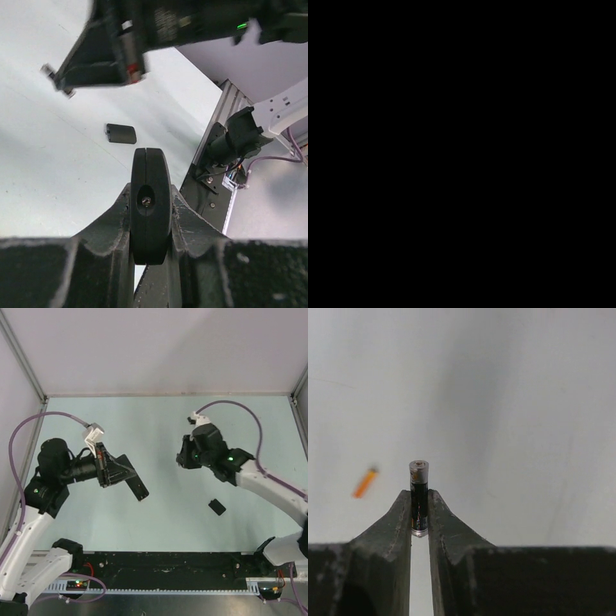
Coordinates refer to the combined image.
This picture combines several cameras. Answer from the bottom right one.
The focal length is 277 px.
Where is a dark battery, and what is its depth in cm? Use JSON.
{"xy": [420, 491], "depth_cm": 13.4}
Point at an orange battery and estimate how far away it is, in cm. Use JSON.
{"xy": [366, 483], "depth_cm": 35.3}
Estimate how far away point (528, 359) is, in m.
0.284
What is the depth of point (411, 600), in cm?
33.5
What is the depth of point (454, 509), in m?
0.314
